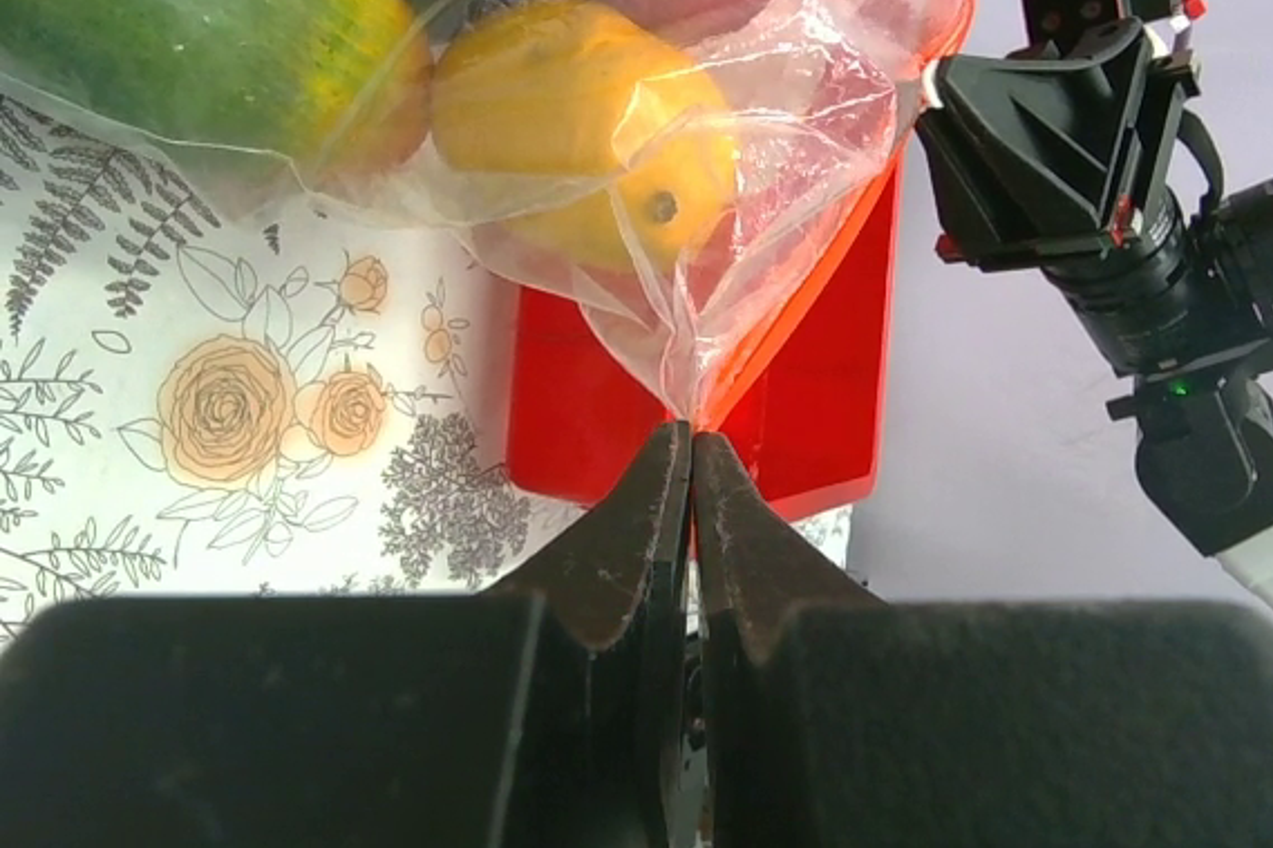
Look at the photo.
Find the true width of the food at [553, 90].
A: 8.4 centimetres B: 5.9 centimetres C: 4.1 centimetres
C
